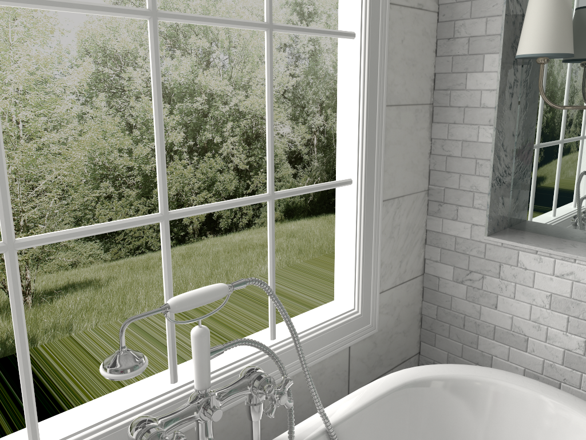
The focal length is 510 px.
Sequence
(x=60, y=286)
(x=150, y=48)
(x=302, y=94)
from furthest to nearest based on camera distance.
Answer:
(x=302, y=94), (x=60, y=286), (x=150, y=48)

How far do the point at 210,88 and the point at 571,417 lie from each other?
649cm

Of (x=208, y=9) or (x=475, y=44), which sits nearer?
(x=475, y=44)

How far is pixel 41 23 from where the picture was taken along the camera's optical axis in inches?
224

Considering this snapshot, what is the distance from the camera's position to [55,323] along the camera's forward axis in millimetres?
6299

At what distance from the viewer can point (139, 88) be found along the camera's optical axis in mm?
6580

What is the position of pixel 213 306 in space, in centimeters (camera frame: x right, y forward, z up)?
(-115, 730, -156)

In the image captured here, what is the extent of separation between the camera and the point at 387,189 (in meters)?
2.00

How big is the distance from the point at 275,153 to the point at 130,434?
727 cm

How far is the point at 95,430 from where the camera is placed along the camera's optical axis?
1291 mm

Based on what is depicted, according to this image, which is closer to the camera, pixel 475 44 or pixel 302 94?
pixel 475 44

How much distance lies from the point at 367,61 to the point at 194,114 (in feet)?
18.7

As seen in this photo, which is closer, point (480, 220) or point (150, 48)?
point (150, 48)

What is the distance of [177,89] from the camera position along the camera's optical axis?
22.8 ft

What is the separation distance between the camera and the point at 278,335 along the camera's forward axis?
69.3 inches

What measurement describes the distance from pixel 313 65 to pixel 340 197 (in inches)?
278

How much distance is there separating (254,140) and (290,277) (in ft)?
7.66

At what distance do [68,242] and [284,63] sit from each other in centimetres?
423

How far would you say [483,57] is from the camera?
194cm

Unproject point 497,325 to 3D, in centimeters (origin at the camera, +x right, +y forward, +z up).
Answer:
(83, 205, -51)

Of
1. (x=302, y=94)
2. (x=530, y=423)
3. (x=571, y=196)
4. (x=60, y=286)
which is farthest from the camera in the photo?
(x=302, y=94)

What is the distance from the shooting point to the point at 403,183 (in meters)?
2.06

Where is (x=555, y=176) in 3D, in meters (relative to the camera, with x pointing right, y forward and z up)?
(1.03, 1.98, 0.09)
